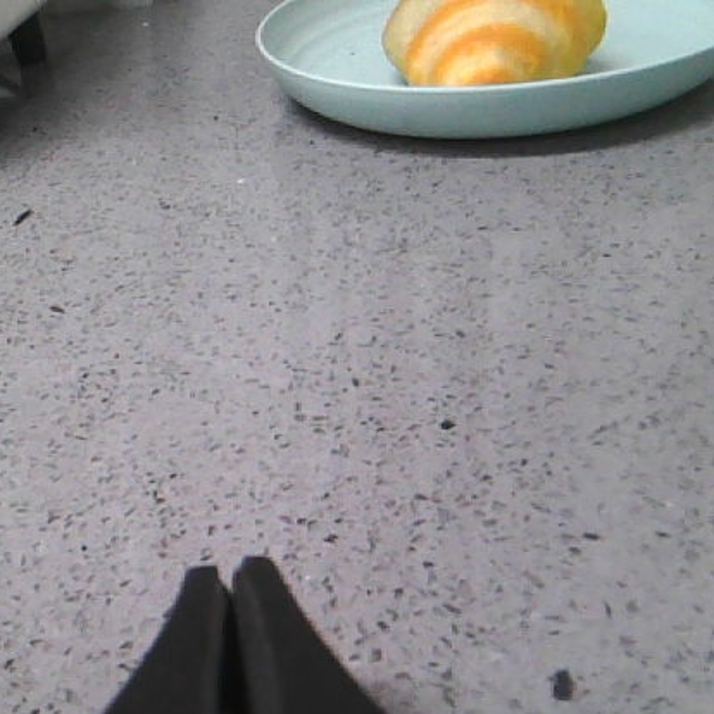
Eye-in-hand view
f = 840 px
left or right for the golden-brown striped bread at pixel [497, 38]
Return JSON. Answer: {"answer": "right"}
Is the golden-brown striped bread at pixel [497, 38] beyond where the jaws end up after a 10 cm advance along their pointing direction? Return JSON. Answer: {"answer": true}
